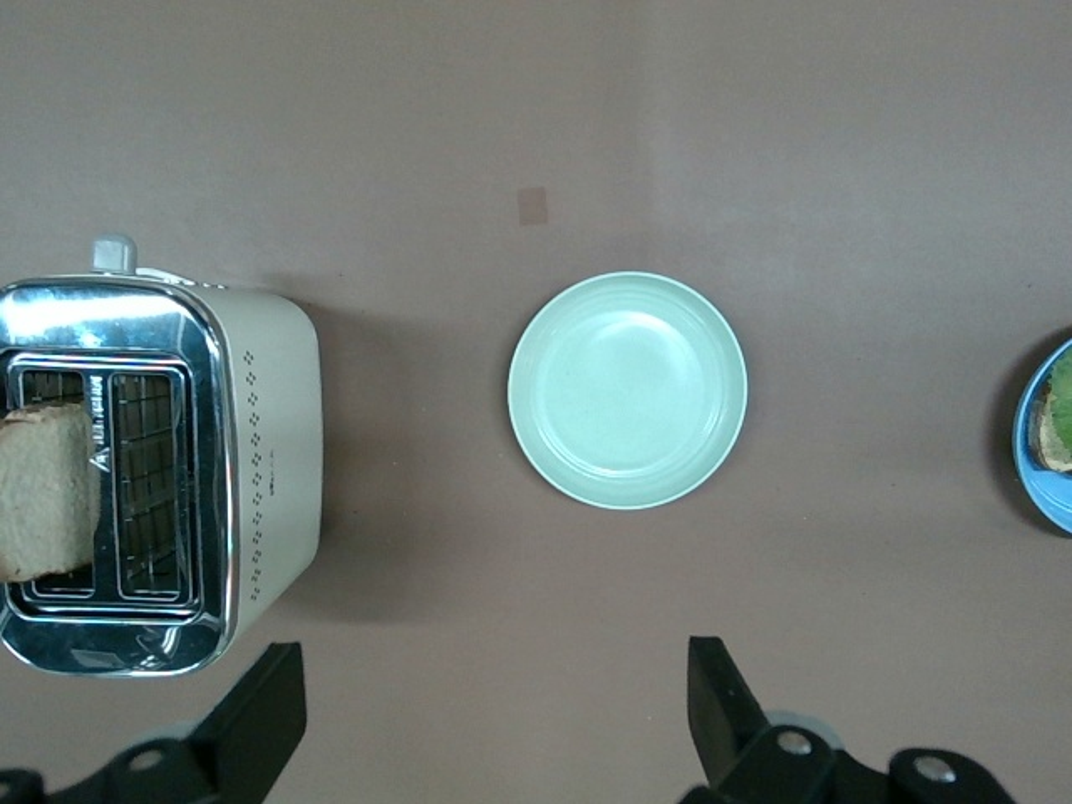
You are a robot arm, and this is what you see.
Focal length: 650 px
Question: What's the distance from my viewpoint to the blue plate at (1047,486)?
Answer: 0.56 m

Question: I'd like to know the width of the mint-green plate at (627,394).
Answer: 0.20 m

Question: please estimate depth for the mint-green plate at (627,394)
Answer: 0.56 m

